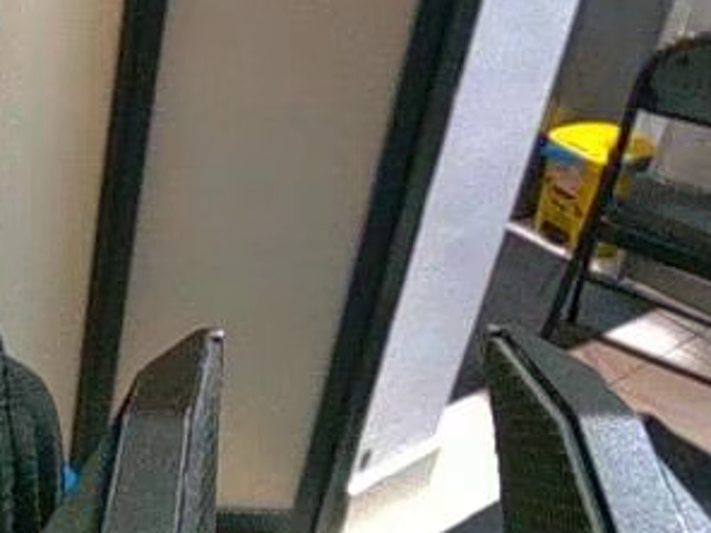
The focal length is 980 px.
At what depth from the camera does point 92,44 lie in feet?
2.818

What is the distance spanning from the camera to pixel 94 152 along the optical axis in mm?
915

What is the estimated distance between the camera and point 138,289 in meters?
1.005

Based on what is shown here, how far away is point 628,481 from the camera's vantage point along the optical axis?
8.2 centimetres

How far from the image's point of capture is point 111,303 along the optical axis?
993mm

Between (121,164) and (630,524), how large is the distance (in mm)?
894

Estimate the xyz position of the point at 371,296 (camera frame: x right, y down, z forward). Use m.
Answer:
(0.016, 0.033, 1.115)

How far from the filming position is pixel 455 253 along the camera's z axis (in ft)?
3.894

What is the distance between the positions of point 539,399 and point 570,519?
12 mm

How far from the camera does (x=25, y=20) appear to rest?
0.805 m

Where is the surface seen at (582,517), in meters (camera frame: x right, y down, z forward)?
(0.018, 0.020, 0.081)

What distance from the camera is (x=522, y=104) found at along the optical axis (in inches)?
44.76

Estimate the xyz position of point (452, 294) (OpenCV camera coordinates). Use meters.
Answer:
(0.119, 0.033, 1.226)

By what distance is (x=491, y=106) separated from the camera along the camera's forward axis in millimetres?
1097

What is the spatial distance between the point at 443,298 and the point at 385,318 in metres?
0.110
